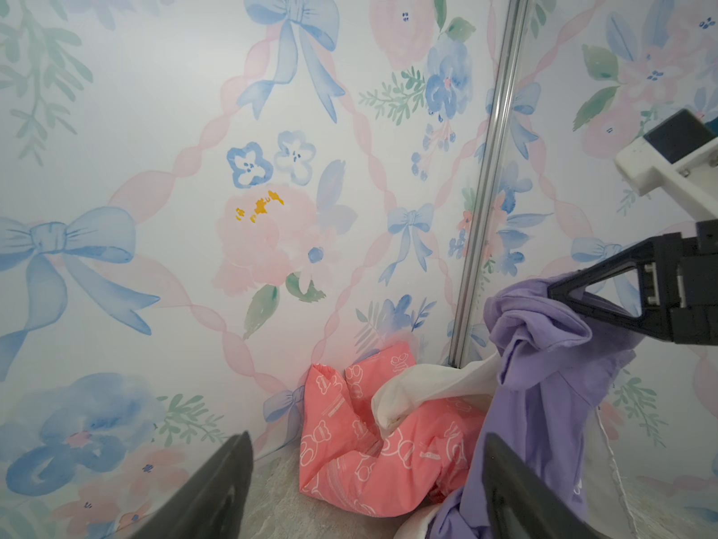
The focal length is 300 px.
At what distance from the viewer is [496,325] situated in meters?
0.267

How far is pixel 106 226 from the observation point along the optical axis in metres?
0.349

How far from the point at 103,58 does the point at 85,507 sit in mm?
505

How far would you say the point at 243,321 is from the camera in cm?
47.5

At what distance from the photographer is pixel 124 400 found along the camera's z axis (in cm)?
39.5

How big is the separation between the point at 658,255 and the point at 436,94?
1.748 feet

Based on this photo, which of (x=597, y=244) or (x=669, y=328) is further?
(x=597, y=244)

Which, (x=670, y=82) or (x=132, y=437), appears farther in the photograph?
(x=670, y=82)

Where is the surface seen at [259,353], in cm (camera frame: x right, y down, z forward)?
(-16.6, 13.1, 50.3)

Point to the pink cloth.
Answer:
(361,448)

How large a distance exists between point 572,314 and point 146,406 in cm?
51.0

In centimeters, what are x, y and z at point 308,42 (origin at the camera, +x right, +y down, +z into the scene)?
(-7.2, -30.5, 44.4)

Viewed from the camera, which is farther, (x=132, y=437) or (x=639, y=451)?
(x=639, y=451)

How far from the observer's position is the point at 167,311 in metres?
0.405

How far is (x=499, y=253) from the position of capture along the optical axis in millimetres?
777

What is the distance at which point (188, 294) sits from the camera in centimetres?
41.7

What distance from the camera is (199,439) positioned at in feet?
1.536

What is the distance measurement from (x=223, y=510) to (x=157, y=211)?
0.387m
